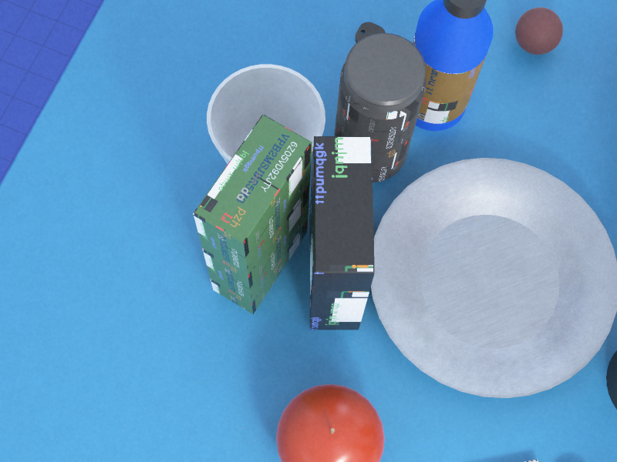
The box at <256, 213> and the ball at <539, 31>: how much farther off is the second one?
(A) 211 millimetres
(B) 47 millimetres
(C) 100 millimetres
A

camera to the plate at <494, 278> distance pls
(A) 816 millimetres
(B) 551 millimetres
A

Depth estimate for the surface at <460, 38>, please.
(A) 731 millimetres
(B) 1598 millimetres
A

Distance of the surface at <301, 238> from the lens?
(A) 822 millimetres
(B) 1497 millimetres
A

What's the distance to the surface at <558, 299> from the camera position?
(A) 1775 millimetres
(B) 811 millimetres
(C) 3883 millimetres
B

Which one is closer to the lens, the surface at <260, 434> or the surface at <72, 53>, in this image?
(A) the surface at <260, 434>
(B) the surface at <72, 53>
A

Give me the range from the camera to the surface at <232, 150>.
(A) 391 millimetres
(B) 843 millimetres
B

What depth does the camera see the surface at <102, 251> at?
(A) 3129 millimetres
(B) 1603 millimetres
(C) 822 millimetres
C

